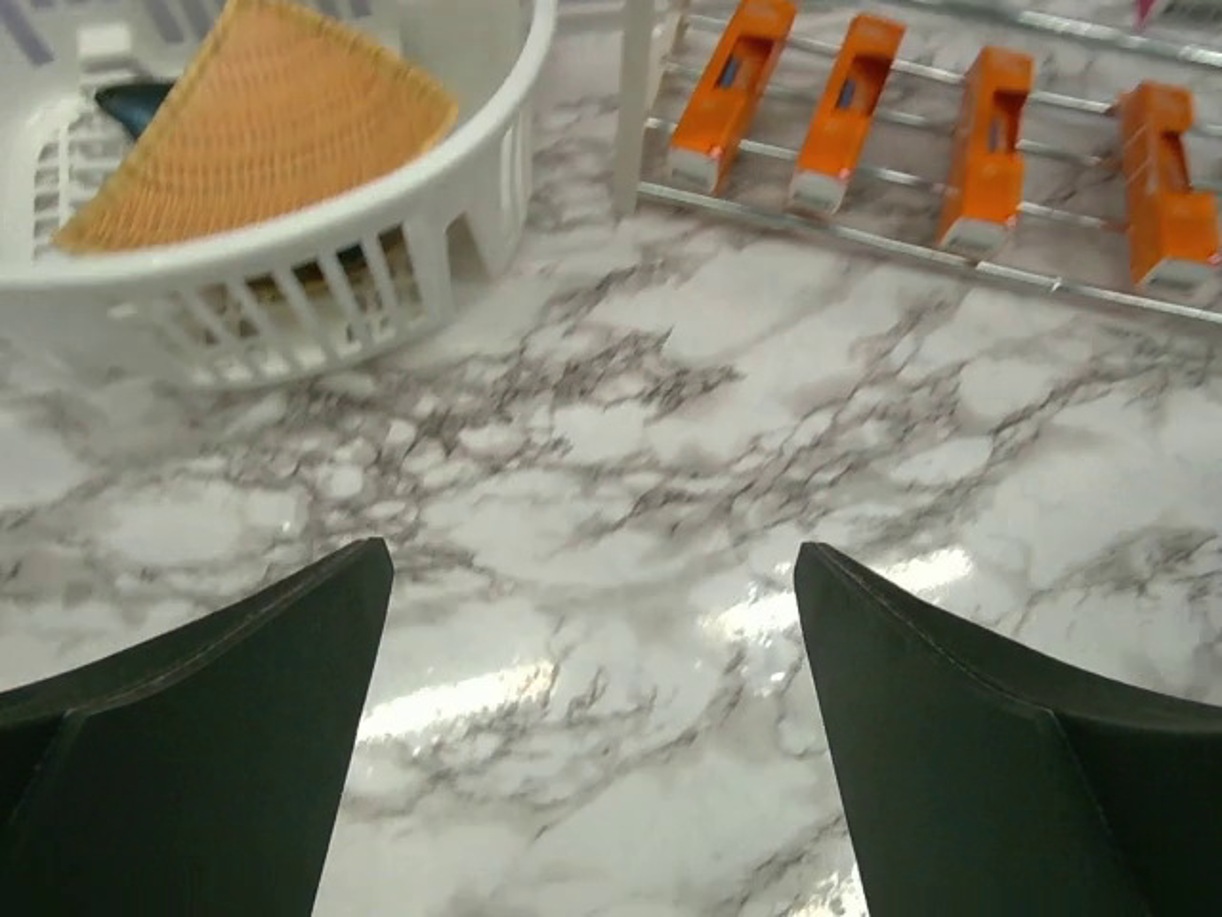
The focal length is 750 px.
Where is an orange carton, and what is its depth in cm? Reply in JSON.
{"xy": [707, 138], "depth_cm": 47.6}
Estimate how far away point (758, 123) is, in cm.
56.9
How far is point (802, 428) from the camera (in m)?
0.47
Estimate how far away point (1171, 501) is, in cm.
46.5
